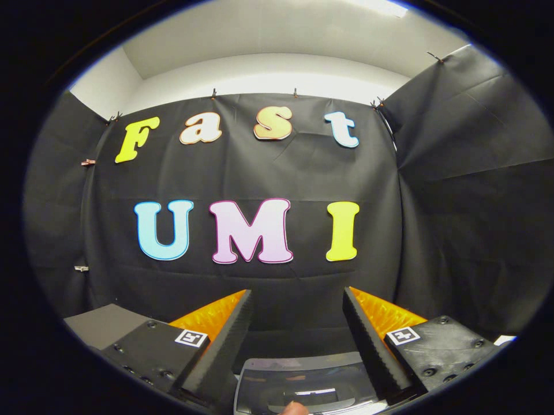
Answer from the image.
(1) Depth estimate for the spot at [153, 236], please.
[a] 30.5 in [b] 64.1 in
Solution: [a]
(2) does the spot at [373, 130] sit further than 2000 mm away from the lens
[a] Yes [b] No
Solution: [b]
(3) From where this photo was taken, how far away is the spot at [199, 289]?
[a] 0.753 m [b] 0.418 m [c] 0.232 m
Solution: [a]
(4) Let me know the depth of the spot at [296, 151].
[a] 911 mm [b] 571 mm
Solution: [a]
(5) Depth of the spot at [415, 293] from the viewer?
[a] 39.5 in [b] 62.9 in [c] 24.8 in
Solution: [c]
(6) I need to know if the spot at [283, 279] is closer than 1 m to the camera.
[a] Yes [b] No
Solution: [a]
